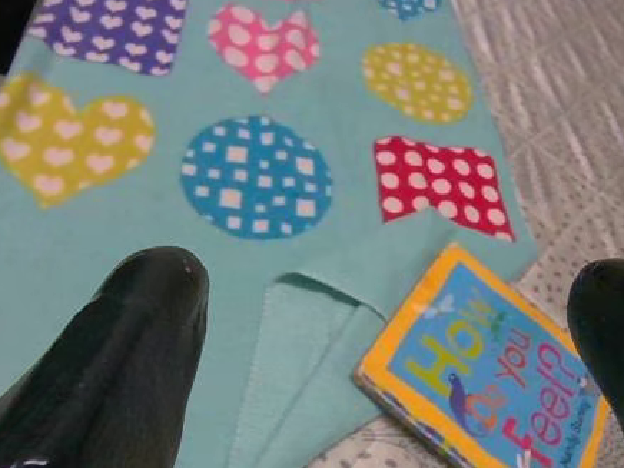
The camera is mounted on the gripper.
**What's nearer the camera in this picture, the surface at 183,109 or the surface at 159,289? Reply in plain English.**
Should be the surface at 159,289.

**From the viewpoint of this shot, is the surface at 588,222 under 9.6 inches away?**
No.

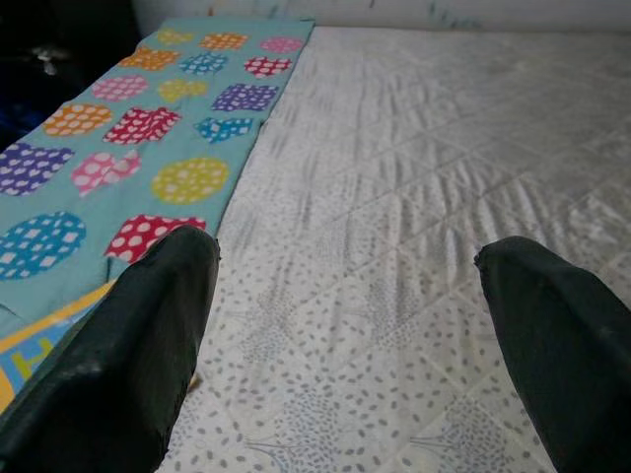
**What's nearer the camera in this picture, the surface at 504,100 or the surface at 358,234? Reply in plain English.**
Should be the surface at 358,234.

**From the viewpoint of this shot, is the surface at 370,191 under 40 inches away?**
Yes.

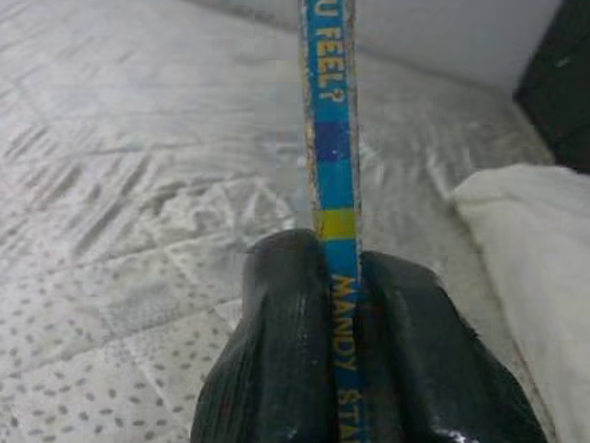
**What's nearer the camera in this picture, the surface at 358,359 or the surface at 530,431? Reply in plain English.**
Should be the surface at 530,431.

**From the viewpoint of this shot, is the surface at 47,78 under 60 inches away?**
Yes.

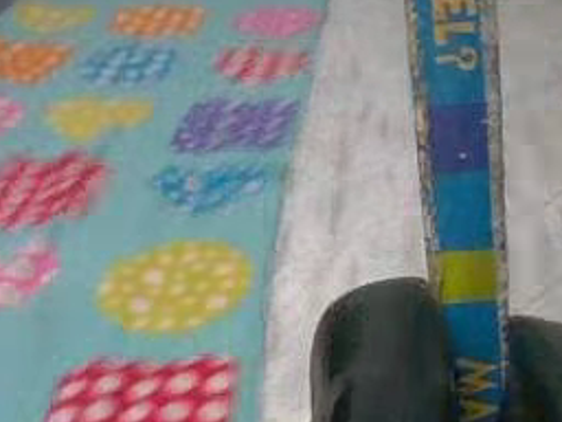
**What's nearer the camera in this picture, the surface at 378,183 or the surface at 45,130? Reply in plain English.**
Should be the surface at 378,183.

**From the viewpoint of this shot, is the surface at 319,416 under 6 inches away?**
Yes.

